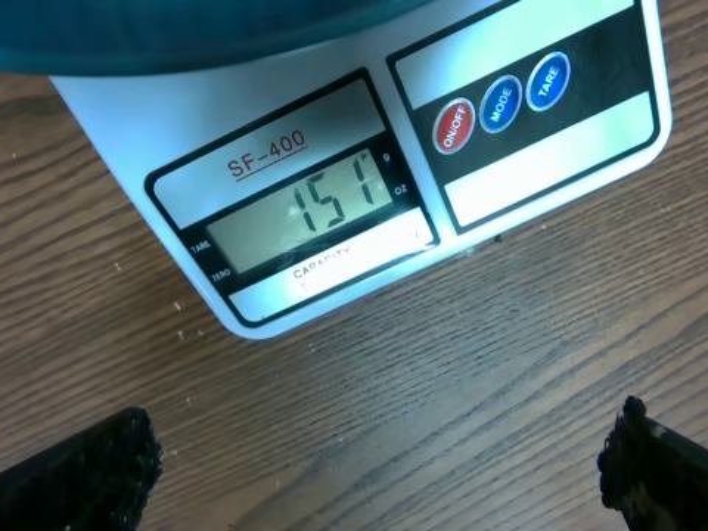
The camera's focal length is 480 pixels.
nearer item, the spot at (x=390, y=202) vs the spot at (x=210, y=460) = spot at (x=390, y=202)
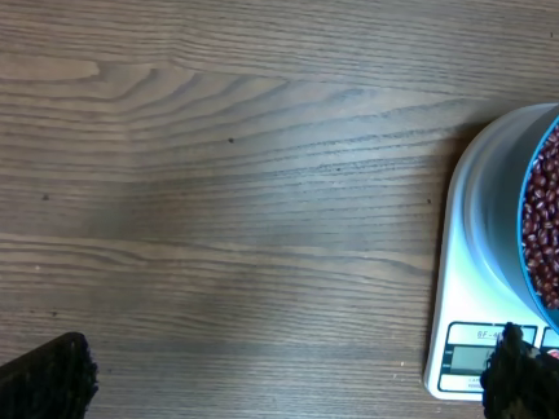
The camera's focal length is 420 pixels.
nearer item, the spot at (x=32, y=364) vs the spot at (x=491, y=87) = spot at (x=32, y=364)
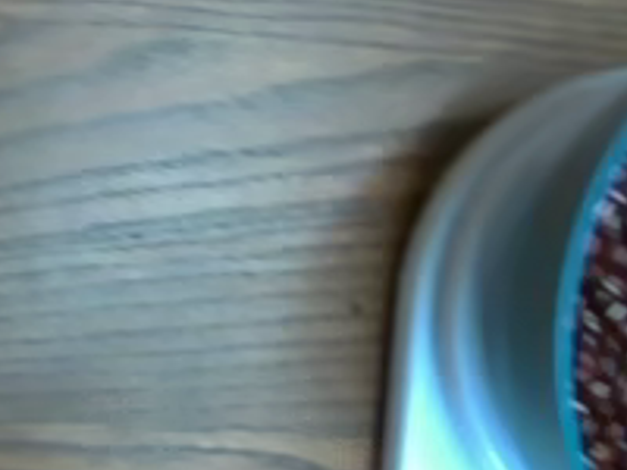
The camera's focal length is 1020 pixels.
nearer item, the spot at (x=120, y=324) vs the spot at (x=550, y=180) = spot at (x=550, y=180)
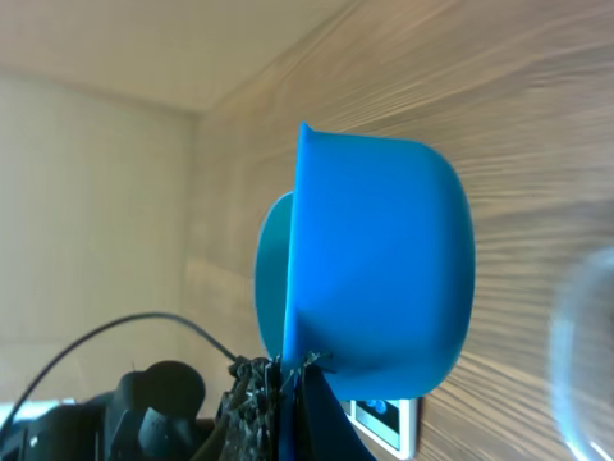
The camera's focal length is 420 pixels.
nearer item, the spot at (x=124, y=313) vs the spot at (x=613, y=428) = spot at (x=613, y=428)
